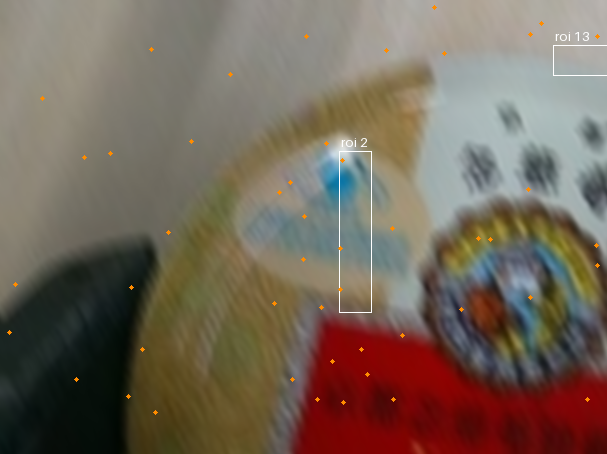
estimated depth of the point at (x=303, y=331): 73 millimeters
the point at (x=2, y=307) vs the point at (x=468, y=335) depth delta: 41 millimeters
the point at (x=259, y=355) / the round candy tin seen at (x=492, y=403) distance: 20 millimeters
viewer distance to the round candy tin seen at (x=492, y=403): 71 millimeters
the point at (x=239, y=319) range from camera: 74 millimeters
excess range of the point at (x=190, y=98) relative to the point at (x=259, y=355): 41 millimeters
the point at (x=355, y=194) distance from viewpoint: 74 millimeters
